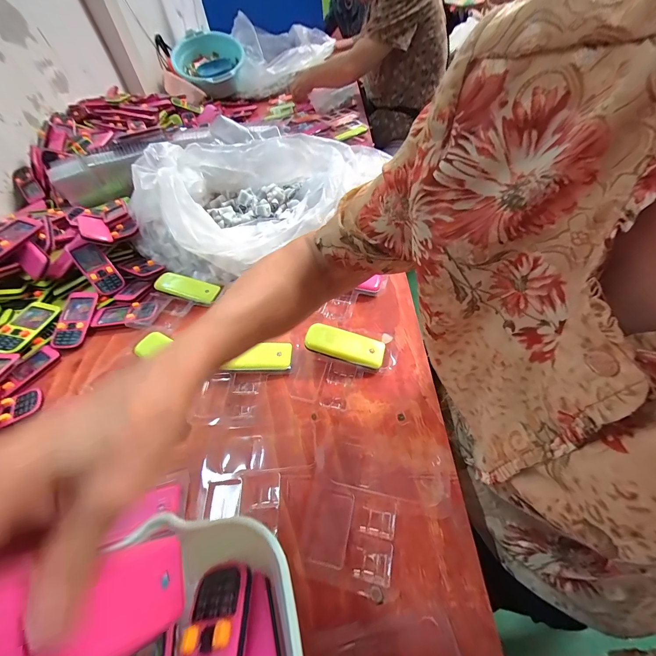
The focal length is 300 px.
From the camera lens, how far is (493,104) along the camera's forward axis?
16.5 centimetres

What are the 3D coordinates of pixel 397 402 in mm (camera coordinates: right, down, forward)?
(83, 90, 360)

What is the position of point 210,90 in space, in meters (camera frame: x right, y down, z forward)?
(-0.537, -1.084, 1.370)

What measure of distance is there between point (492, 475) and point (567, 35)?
300mm

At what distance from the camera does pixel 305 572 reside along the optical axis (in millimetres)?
254

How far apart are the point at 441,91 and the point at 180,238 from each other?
42.7cm

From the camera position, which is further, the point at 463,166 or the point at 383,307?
the point at 383,307

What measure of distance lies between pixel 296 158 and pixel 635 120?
2.076ft

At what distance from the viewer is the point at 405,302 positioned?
1.536 feet

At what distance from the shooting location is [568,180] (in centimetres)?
16.0

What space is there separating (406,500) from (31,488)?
0.914ft

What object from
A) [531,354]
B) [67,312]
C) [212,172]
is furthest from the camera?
[212,172]

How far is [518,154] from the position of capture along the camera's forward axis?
0.556 feet

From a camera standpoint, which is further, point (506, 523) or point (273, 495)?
point (506, 523)

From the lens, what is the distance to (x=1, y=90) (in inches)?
29.89

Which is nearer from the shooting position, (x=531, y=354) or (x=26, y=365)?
(x=531, y=354)

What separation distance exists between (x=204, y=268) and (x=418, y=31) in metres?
1.053

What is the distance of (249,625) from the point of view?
0.628ft

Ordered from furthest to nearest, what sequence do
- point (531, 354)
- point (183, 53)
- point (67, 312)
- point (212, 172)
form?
point (183, 53)
point (212, 172)
point (67, 312)
point (531, 354)

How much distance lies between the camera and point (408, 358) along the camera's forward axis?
40.1cm

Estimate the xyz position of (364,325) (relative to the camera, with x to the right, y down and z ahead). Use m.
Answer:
(0.054, -0.004, 0.444)

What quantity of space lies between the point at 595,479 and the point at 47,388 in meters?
0.604

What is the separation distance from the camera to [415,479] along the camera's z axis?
30.4cm
